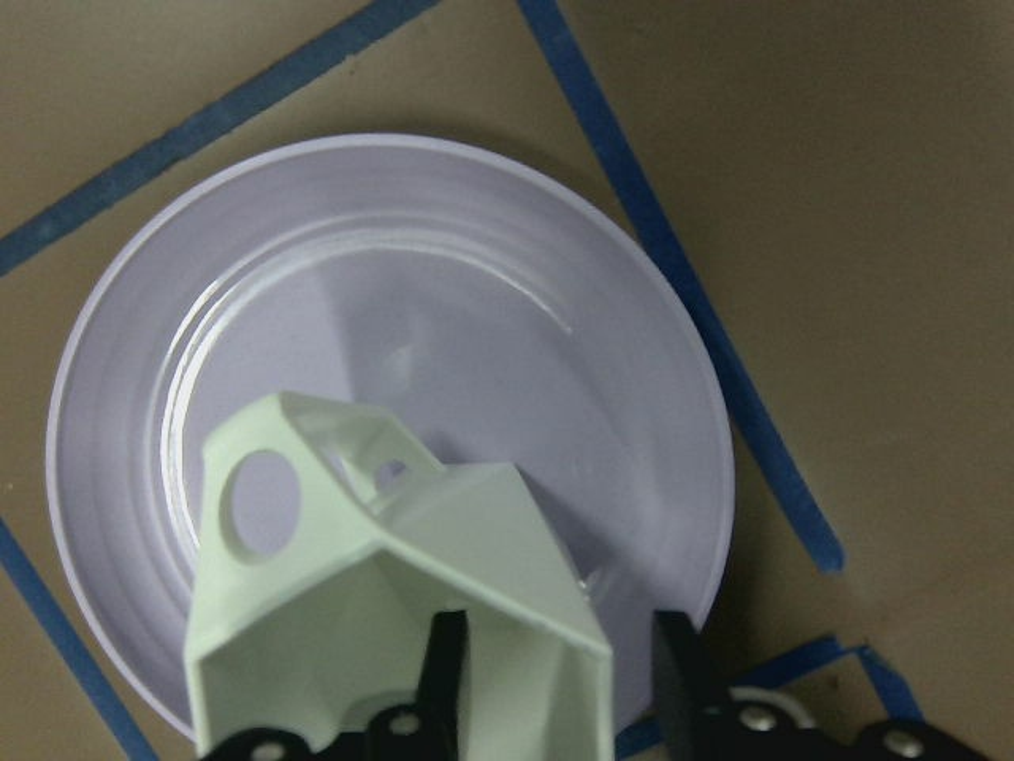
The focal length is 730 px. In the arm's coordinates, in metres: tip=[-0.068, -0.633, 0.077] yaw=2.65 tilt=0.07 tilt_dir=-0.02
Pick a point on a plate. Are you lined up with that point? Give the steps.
Plate: pixel (423, 278)
Where the gripper would land: (568, 646)
Offset right in the image ~ -0.043 m
Offset up in the image ~ 0.080 m
Image right, in the arm's axes = (cos(yaw), sin(yaw)) = (cos(2.65), sin(2.65)) = (-0.882, 0.472)
Image up, in the arm's axes = (-sin(yaw), cos(yaw)) = (-0.472, -0.882)
Move = offset right * image right + offset up * image up = -0.043 * (-0.882, 0.472) + 0.080 * (-0.472, -0.882) = (0.000, -0.091) m
Goal = tip + move = (-0.068, -0.633) + (0.000, -0.091) = (-0.068, -0.724) m
Length of the move = sqrt(0.000**2 + (-0.091)**2) = 0.091 m
Lined up (within 0.02 m)? 0.091 >= 0.02, so no
